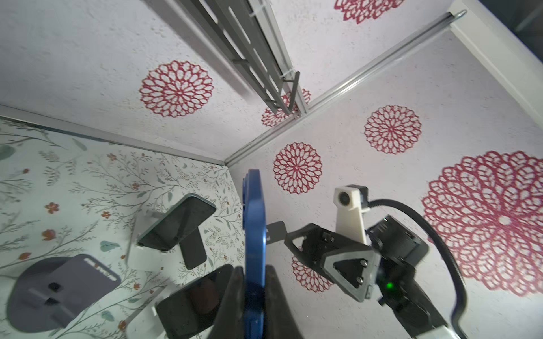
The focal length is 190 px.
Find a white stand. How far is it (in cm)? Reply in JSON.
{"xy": [148, 259], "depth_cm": 37.5}
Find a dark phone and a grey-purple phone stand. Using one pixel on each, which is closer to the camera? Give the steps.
Dark phone: pixel (193, 250), depth ≈ 48.2 cm
Grey-purple phone stand: pixel (59, 286), depth ≈ 22.3 cm
Depths: 22.3 < 48.2
Closer: grey-purple phone stand
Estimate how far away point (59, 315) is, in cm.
22.1
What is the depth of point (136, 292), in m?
0.340
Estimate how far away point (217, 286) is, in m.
0.318
